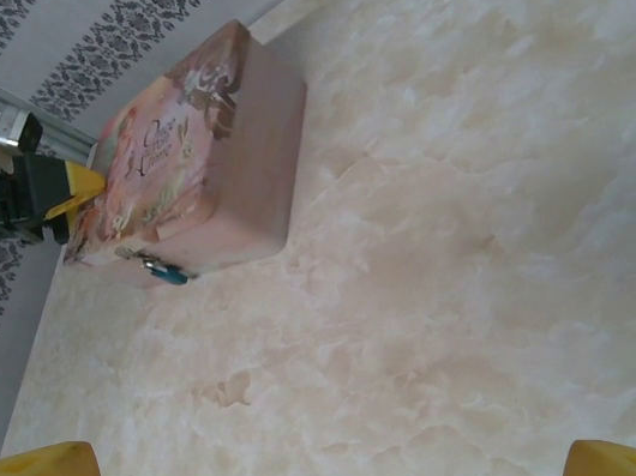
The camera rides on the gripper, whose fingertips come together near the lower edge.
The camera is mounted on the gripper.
The lateral offset of the padlock @ 165,272 from the gripper fingertips is 15 cm to the left.
The camera's distance to the padlock @ 165,272 comes out to 42 cm.
